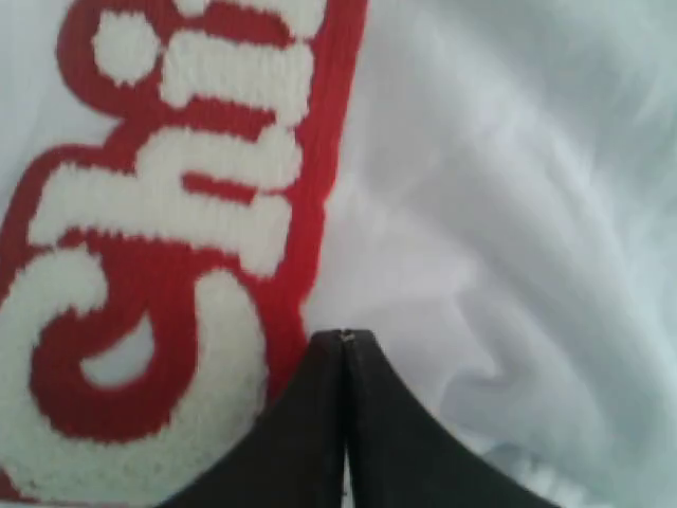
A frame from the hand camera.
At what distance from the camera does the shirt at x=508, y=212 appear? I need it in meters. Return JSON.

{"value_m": 0.148}

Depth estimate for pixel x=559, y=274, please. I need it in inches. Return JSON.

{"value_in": 5.8}

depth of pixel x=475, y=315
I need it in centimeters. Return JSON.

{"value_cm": 15.2}

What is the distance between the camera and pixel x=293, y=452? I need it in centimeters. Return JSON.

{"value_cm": 7.1}

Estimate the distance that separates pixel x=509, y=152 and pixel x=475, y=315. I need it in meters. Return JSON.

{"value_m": 0.048}

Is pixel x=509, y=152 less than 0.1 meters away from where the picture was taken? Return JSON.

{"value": false}

